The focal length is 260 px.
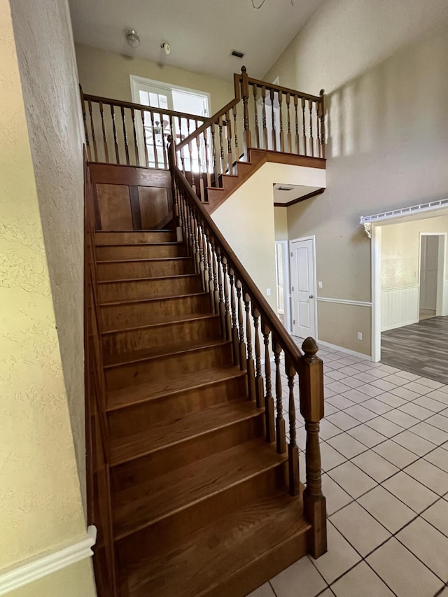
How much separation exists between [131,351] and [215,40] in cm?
546

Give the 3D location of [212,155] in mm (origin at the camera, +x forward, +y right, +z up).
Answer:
(3531, -156, 1924)

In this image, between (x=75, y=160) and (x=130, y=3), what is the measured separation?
3.99 meters

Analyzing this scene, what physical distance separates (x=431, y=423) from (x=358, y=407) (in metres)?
0.60

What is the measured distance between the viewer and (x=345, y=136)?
3746 millimetres

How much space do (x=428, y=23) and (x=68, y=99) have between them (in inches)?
146

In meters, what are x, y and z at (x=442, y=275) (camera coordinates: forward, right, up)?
(6.01, 5.01, 0.53)

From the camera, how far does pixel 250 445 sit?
1.66m

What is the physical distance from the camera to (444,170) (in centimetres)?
275

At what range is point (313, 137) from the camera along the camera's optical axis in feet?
13.9

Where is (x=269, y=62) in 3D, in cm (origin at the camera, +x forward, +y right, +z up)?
(518, 89, 466)

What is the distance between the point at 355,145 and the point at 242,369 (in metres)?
3.54

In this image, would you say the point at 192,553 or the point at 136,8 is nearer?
the point at 192,553

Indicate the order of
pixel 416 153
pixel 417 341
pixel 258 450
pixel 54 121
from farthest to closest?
pixel 417 341 → pixel 416 153 → pixel 258 450 → pixel 54 121

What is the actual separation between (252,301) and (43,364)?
51.3 inches

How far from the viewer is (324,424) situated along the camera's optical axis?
96.8 inches

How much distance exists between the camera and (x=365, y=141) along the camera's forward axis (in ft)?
11.5

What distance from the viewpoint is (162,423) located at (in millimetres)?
1625

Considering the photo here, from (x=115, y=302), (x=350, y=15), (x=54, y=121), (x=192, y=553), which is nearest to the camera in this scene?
(x=54, y=121)

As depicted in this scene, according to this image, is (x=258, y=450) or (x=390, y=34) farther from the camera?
(x=390, y=34)

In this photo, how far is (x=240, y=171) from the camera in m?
3.44

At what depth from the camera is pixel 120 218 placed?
3506mm

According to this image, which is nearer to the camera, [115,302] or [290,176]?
[115,302]
